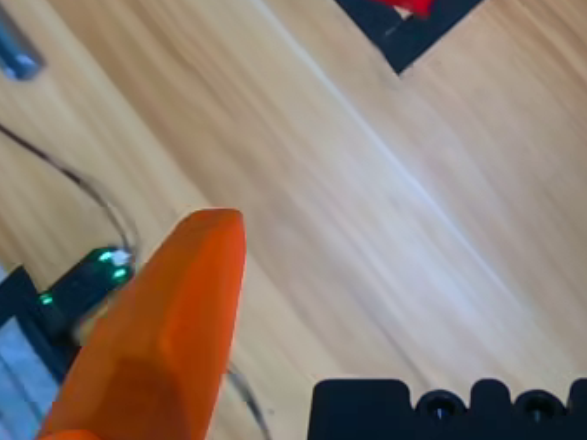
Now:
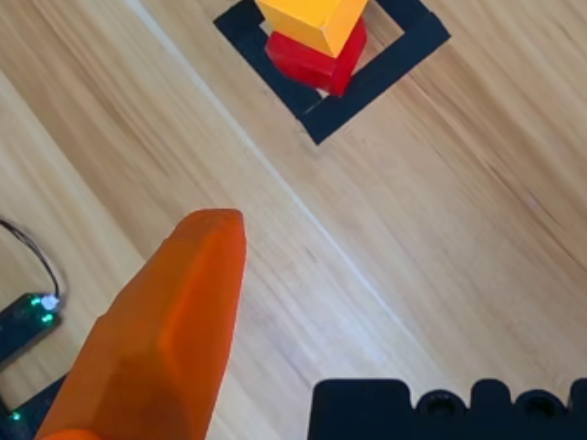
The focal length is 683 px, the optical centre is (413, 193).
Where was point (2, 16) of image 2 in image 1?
out of view
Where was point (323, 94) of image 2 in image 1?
[403, 14]
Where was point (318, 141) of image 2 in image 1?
[399, 71]
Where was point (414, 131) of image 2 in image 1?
[512, 55]
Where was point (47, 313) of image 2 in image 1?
[119, 268]
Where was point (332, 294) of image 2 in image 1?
[420, 248]
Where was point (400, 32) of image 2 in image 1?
out of view
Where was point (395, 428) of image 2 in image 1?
on the gripper
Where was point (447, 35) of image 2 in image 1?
out of view
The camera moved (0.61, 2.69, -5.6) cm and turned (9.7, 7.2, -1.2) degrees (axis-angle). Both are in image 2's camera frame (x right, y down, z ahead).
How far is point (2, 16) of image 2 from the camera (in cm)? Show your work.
Match in image 1: out of view, so can't triangulate
Depth by eye ≈ 41.9 cm
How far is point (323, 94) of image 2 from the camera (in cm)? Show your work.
Match in image 1: (403, 14)
Lens distortion: small
Corrected for the turn = (403, 14) rotated by (-9.7, -7.2, 1.2) degrees = (320, 131)
Disparity in y = 131 - 94 = 37 px
Pixels from centre = 131 - 193 = -62 px
Depth = (focal length * move down - pixels from centre * move ahead) / disparity = (683 * 2.69 - (-62) * (-5.6)) / 37 = (1837.27 - 347.2) / 37 = 1490.07 / 37 = 40.3 cm
